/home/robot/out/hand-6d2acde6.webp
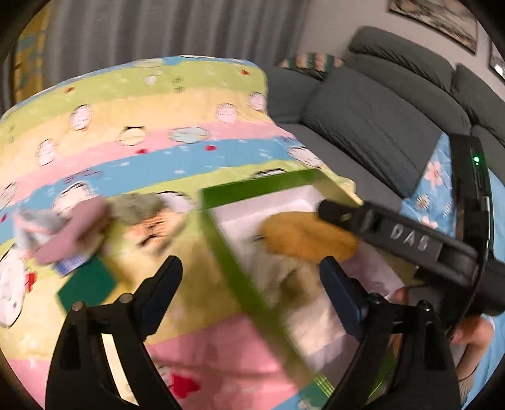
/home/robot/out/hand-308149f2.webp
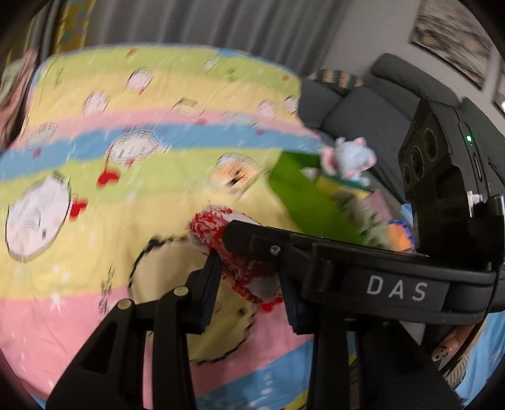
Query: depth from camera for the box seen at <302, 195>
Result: 10.5 inches
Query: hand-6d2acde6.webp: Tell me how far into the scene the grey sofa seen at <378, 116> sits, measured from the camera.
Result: 21.5 inches
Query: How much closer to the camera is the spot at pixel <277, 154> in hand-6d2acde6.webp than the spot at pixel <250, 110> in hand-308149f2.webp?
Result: 6.0 inches
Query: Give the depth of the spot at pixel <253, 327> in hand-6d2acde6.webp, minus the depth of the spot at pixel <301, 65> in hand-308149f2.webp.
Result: -35.9 inches
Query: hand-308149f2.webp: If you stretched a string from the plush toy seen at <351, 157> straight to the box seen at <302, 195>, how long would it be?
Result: 5.3 inches
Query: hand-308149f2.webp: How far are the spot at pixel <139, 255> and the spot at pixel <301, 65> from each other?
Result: 58.3 inches
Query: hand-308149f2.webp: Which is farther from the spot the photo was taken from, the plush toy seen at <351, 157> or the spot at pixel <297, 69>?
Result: the spot at pixel <297, 69>
